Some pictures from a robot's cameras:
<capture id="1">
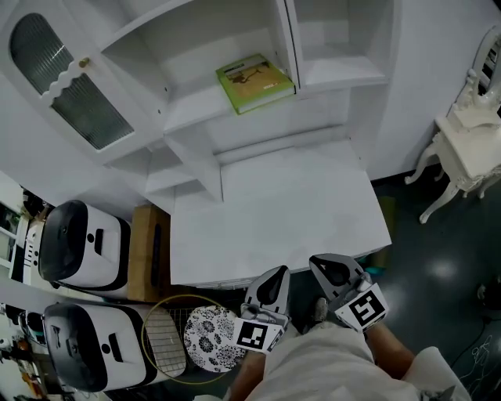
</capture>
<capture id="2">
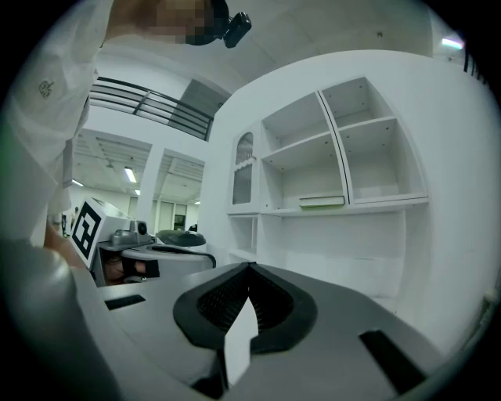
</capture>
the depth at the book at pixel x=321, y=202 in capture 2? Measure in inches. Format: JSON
{"answer_in": 15.0}
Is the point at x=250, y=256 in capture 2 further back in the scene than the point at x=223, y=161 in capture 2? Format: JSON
{"answer": false}
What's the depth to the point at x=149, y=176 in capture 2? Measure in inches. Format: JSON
{"answer_in": 57.7}
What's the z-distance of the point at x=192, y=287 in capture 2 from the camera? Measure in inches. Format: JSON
{"answer_in": 2.4}
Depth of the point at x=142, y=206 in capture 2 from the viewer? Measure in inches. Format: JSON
{"answer_in": 54.0}
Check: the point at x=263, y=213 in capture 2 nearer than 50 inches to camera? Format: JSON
{"answer": true}
